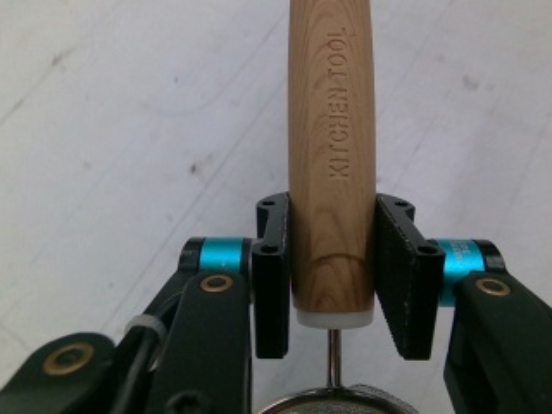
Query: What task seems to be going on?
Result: The gripper seems to be picking up or holding a kitchen tool by its handle.
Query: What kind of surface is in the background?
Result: A pale, scuffed, flat surface
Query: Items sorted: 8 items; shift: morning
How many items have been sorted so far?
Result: 8 items have been sorted.
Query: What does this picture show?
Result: A black gripper with blue parts is holding a wooden-handled kitchen tool with a metal mesh end above a pale, scuffed surface.
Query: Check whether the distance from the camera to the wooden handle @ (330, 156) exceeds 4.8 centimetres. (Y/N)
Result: Y
